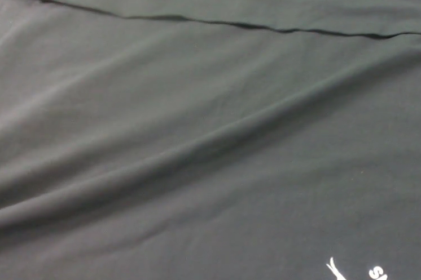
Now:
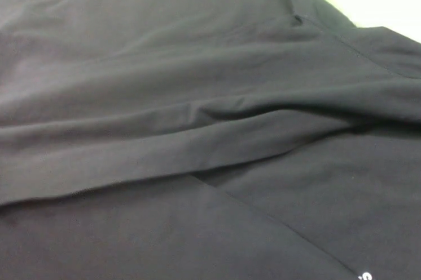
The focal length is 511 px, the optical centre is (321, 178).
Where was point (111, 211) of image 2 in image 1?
[125, 213]
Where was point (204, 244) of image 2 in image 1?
[217, 242]
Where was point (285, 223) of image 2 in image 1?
[297, 220]
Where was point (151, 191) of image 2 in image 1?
[164, 192]
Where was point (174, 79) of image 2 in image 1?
[183, 79]
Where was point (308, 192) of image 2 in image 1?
[318, 188]
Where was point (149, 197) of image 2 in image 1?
[162, 198]
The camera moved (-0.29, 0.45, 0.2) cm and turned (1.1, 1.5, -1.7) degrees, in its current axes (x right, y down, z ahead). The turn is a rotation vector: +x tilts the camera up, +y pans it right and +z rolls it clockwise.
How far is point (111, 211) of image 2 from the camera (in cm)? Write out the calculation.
Match in image 1: (125, 213)
Lens distortion: small
With the camera's turn undone = (125, 213) rotated by (-1.1, -1.5, 1.7) degrees = (108, 217)
Parallax in y = 217 - 211 = 6 px, too small to triangulate
Estimated depth ≈ 37.8 cm
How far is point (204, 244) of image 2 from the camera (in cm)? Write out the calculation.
Match in image 1: (217, 242)
Lens distortion: small
With the camera's turn undone = (217, 242) rotated by (-1.1, -1.5, 1.7) degrees = (201, 249)
Parallax in y = 249 - 244 = 5 px, too small to triangulate
Estimated depth ≈ 36.2 cm
